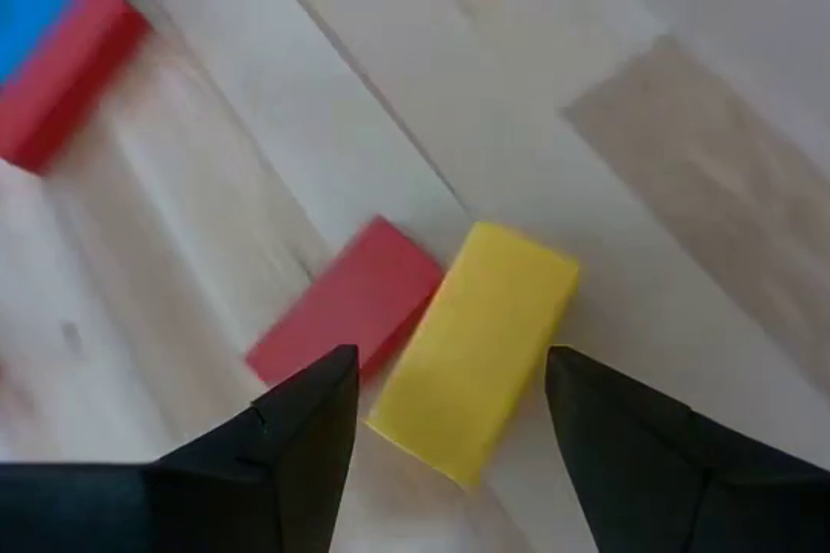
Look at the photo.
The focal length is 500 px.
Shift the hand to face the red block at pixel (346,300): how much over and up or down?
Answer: Left 2.9 centimetres, then up 0.1 centimetres
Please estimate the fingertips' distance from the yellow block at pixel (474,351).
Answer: Approx. 1.2 centimetres
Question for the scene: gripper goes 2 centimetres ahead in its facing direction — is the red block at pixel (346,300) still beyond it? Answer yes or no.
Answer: Yes
